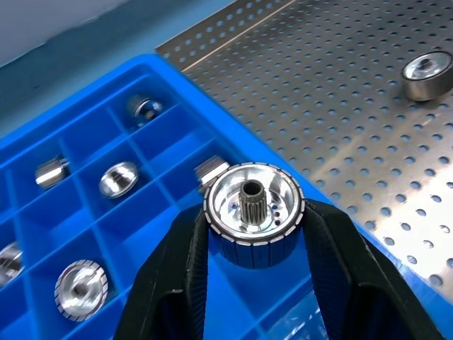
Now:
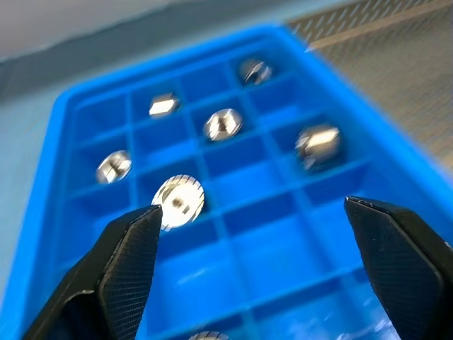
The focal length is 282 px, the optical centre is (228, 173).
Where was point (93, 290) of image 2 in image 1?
on the gripper
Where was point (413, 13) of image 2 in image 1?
[279, 10]
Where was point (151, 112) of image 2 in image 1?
[40, 183]
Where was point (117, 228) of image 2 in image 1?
on the gripper
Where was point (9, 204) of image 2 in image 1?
out of view
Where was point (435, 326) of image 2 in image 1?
on the gripper
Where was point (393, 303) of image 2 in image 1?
on the gripper
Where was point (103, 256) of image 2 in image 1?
on the gripper
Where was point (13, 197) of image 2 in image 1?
out of view
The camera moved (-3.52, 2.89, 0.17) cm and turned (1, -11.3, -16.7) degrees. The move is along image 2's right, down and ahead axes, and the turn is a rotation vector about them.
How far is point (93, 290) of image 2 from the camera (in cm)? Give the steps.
In image 1: it moves with the camera, so can't triangulate
Depth by eye ≈ 5.8 cm
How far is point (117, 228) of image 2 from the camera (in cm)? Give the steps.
In image 1: it moves with the camera, so can't triangulate
Depth by eye ≈ 7.6 cm
